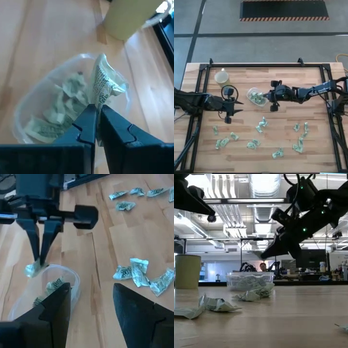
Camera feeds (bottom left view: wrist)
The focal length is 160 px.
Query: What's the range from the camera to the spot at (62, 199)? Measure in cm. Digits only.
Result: 55.5
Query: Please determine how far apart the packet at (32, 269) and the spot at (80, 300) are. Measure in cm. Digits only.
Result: 11.6
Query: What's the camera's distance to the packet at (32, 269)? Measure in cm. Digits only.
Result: 24.2
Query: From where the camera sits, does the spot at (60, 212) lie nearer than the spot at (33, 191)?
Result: no
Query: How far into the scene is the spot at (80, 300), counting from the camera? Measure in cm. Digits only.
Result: 30.5
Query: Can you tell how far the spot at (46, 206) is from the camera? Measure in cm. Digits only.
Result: 24.1
